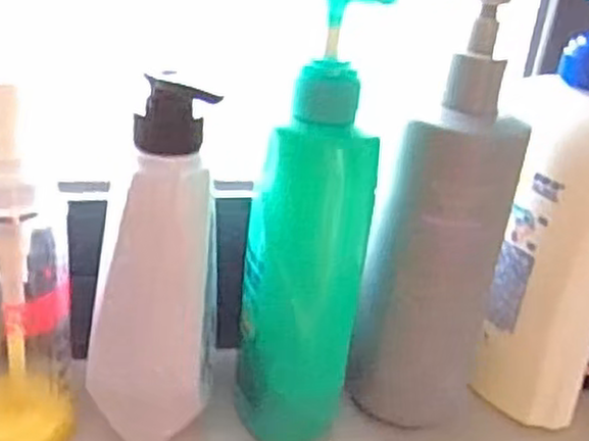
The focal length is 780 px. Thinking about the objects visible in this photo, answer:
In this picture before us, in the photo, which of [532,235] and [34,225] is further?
[532,235]

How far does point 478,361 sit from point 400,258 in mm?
93

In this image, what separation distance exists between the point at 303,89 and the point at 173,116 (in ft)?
0.216

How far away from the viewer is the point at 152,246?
1.238 feet

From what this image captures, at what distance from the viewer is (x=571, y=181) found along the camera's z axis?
0.431 meters

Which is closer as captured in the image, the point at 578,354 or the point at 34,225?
the point at 34,225

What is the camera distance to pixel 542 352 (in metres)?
0.467

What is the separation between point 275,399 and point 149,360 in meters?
0.080

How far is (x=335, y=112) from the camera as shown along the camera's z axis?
382 mm

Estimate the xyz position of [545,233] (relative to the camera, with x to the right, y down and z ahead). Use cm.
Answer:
(14.2, 0.7, 44.6)

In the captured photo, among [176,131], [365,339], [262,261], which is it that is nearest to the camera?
[176,131]

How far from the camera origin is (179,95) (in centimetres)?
36.6

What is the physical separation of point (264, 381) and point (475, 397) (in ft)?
0.438

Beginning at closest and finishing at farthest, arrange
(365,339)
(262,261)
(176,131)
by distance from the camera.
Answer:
(176,131), (262,261), (365,339)

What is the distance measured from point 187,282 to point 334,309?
80 millimetres

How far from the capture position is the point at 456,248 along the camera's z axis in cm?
44.1

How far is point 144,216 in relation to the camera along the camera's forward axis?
1.224 ft

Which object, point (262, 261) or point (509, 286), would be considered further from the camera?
point (509, 286)

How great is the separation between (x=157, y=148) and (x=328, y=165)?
0.279 feet

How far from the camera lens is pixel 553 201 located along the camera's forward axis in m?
0.435

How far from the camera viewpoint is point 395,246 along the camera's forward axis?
0.442 m

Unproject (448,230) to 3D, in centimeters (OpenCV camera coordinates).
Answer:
(8.6, 0.5, 43.7)

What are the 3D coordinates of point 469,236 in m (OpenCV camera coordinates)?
(0.097, 0.009, 0.436)
